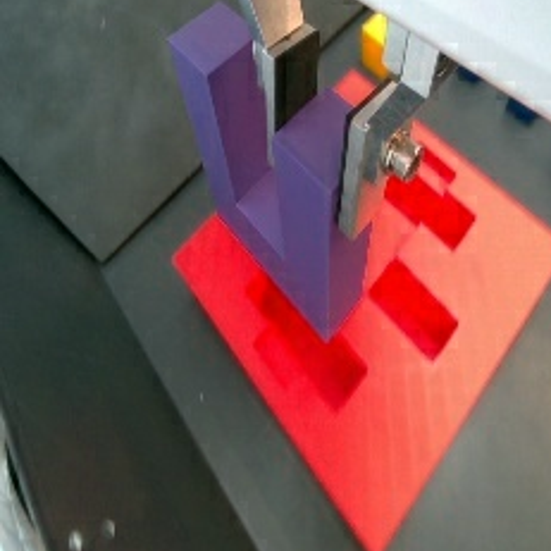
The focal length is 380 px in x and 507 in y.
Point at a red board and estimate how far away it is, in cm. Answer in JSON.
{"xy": [456, 268], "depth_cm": 29.3}
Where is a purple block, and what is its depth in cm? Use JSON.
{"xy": [285, 213], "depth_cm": 16.9}
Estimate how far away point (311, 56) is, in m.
0.14
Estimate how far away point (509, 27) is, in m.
0.06
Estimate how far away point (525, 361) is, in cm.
31.3
